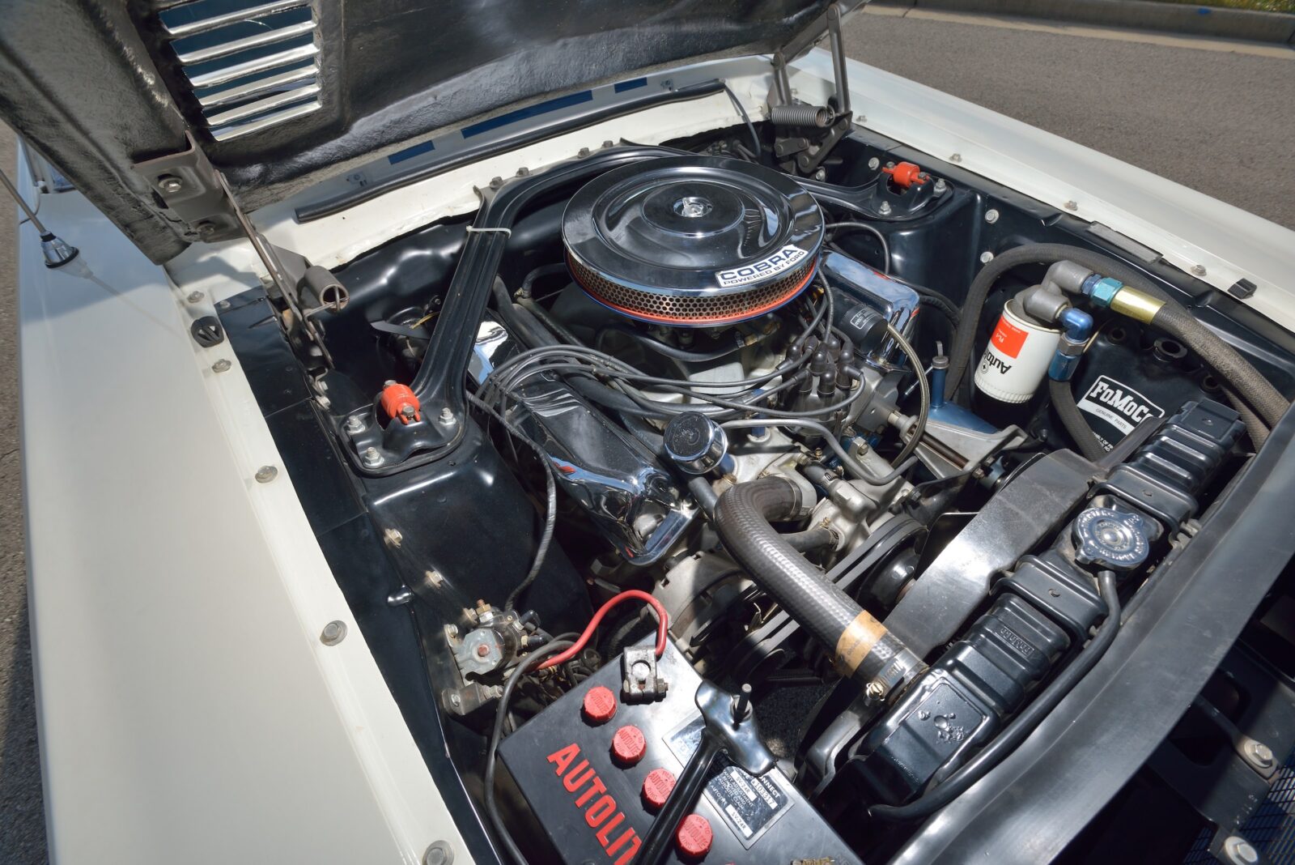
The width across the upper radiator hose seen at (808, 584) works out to 50 millimeters.
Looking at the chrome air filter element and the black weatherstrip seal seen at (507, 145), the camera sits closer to the chrome air filter element.
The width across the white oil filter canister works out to 95 millimeters.
